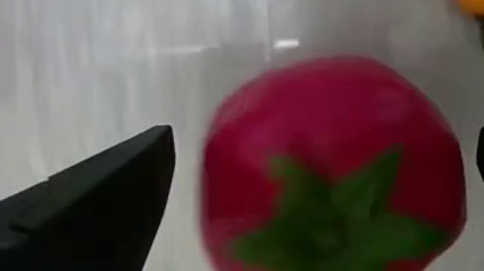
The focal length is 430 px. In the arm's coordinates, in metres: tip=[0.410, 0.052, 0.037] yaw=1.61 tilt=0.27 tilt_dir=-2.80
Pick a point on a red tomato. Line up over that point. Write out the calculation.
Red tomato: pixel (333, 186)
Spot straight below the gripper: (329, 153)
Error right in the picture ≈ 0.001 m
Error up in the picture ≈ -0.001 m
Picture right, in the arm's axes = (cos(yaw), sin(yaw)) = (cos(1.61), sin(1.61)) = (-0.039, 0.999)
Picture up, in the arm's axes = (-sin(yaw), cos(yaw)) = (-0.999, -0.039)
Move = error right × picture right + error up × picture up = 0.001 × (-0.039, 0.999) + (-0.001) × (-0.999, -0.039) = (0.001, 0.001) m
Target = tip + move = (0.410, 0.052) + (0.001, 0.001) = (0.411, 0.053) m
Distance to move = √(0.001² + 0.001²) = 0.001 m
Lined up to begin with (within 0.02 m)? 0.001 < 0.02, so yes
